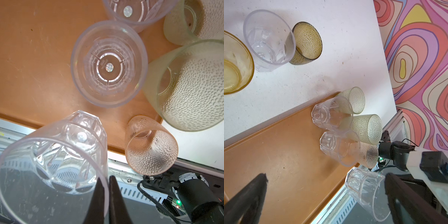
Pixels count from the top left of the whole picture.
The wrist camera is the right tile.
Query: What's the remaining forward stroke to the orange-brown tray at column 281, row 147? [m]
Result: 0.170 meters.
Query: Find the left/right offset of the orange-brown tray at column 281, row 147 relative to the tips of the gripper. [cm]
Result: Left: 10.3 centimeters.
